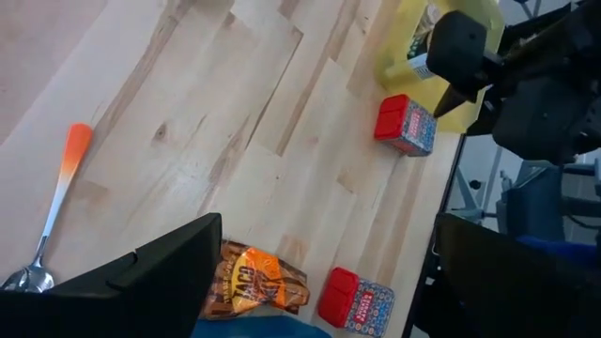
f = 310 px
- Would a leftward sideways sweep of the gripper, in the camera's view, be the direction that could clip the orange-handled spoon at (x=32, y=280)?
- yes
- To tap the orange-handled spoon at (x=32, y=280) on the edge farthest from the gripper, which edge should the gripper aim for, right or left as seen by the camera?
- left
